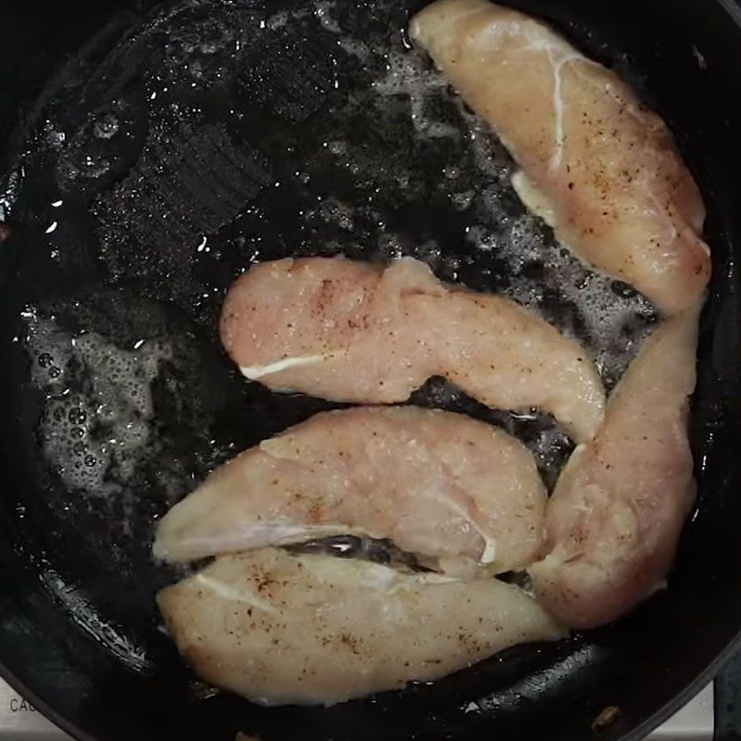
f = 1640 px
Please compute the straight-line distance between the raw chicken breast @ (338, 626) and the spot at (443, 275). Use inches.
About 5.2 inches
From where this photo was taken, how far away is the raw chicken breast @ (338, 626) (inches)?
About 23.0 inches
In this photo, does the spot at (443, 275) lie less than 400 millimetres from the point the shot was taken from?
No
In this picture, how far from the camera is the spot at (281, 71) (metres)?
About 0.614 metres
